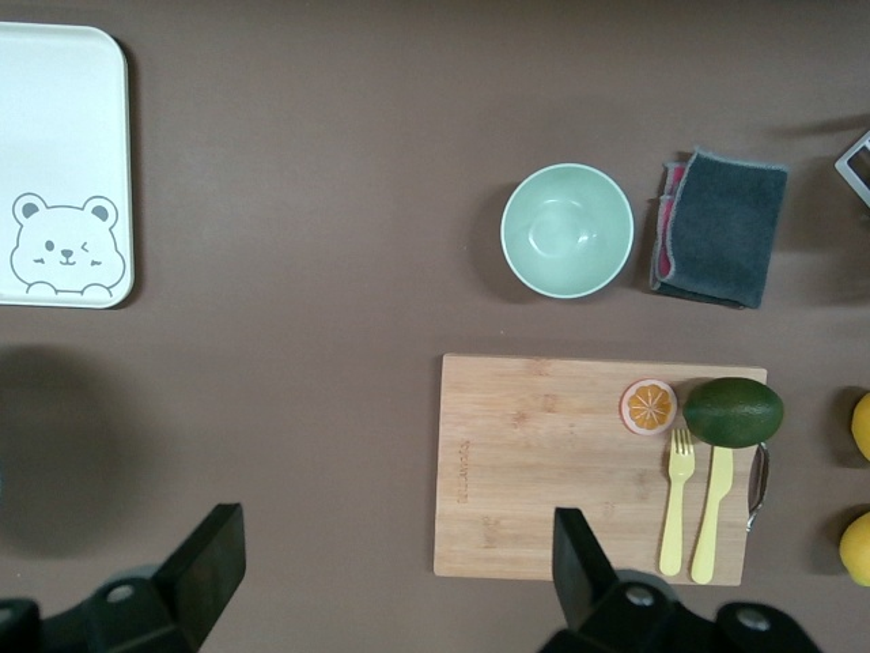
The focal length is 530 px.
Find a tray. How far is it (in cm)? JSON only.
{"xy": [64, 125], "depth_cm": 51.5}
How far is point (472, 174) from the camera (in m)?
0.522
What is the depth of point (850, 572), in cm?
54.9
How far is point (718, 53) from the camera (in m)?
0.508
